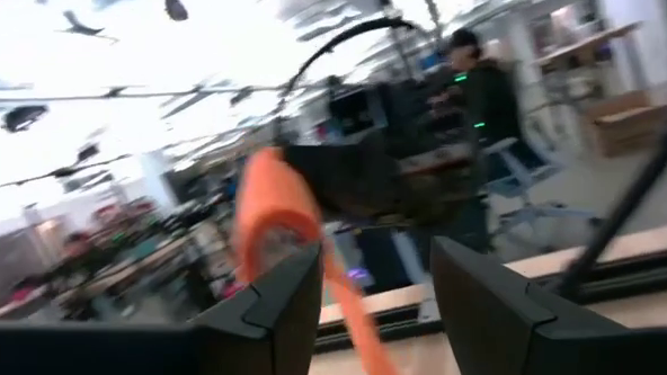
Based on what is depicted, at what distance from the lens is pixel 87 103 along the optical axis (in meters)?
3.86

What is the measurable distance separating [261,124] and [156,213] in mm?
1799

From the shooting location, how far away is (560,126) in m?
3.98

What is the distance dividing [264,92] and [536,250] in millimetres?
4094

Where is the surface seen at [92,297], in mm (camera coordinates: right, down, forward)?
(-2101, 966, 3229)

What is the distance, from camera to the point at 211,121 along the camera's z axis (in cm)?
485.9

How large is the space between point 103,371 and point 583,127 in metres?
4.24

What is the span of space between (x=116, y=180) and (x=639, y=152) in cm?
519.4

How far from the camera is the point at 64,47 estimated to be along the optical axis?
123.09 inches

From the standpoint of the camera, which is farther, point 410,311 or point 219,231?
point 219,231

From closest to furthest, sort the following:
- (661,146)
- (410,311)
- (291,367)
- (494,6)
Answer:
(291,367)
(661,146)
(410,311)
(494,6)

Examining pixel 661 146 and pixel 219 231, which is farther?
pixel 219 231

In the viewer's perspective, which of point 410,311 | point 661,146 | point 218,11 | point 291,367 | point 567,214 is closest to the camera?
point 291,367

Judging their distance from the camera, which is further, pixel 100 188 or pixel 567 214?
pixel 100 188

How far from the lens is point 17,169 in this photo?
12.361 feet

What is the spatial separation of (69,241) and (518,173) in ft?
13.98

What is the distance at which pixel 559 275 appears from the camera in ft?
1.73

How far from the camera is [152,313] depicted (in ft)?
12.04

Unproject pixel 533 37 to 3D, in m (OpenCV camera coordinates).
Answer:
(2.250, -1.686, 4.008)

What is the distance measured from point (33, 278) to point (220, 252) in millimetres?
1840

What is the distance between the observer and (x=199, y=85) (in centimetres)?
467.0

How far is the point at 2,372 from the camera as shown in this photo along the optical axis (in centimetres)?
3.7

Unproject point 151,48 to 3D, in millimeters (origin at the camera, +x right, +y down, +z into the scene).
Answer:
(-1813, -1382, 3687)
